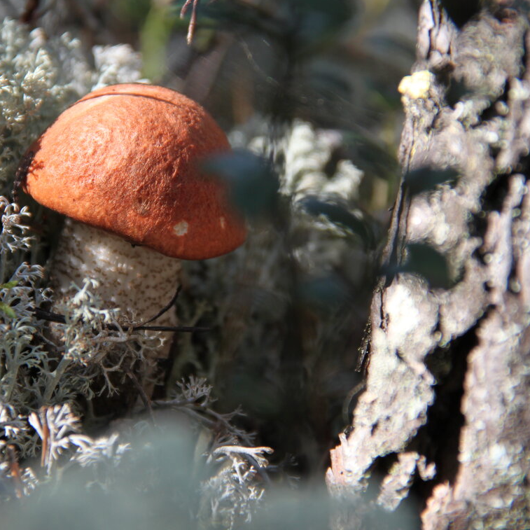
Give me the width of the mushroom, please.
Around 5.7 centimeters.

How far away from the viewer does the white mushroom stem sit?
Around 18.2 centimeters.

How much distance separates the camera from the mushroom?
Around 16.0 centimeters.

